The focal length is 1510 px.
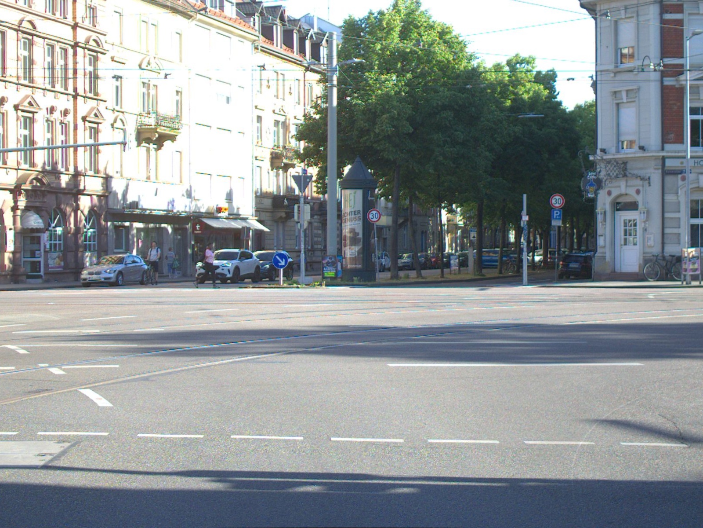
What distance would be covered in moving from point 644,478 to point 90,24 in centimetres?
6652

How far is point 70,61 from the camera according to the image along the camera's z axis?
2818 inches

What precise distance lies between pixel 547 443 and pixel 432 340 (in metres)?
9.51

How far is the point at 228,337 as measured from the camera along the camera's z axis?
21.1m

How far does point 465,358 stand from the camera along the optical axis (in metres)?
17.9

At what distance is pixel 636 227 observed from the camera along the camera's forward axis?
59.4m

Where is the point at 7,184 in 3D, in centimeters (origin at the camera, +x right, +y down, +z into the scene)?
(-1503, -346, 6554)

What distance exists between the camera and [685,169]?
189 ft

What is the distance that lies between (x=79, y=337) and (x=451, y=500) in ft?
43.6

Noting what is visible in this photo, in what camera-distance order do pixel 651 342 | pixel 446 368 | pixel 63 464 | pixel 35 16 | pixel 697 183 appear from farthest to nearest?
pixel 35 16 → pixel 697 183 → pixel 651 342 → pixel 446 368 → pixel 63 464

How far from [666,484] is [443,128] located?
60.4m

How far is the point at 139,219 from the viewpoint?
78.5m

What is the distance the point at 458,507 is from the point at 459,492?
1.52 feet

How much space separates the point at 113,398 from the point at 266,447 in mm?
3112

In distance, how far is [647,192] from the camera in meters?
58.4

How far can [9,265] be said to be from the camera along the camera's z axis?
6646cm

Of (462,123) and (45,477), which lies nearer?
(45,477)

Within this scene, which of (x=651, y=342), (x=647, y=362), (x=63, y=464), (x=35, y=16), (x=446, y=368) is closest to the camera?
(x=63, y=464)

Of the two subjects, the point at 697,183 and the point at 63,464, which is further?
the point at 697,183

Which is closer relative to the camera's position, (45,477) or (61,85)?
(45,477)

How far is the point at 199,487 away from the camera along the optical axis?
8.86 meters

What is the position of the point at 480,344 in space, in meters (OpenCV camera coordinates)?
(1.72, 1.07, 20.06)

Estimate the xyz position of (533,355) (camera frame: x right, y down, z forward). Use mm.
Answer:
(2238, 1118, 18601)
